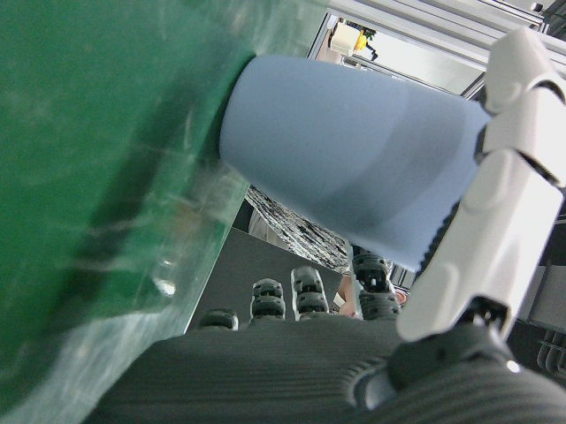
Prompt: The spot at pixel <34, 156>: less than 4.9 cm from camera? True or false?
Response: false

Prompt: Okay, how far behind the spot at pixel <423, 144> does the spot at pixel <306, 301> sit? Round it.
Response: about 6 cm

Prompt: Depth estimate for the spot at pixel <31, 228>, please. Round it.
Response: about 8 cm

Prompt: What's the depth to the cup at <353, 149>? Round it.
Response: about 14 cm

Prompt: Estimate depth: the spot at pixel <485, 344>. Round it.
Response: about 7 cm

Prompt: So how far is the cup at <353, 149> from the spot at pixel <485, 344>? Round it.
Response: about 9 cm

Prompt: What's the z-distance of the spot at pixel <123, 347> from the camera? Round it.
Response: about 17 cm

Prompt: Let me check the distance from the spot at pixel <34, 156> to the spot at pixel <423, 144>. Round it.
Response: about 11 cm

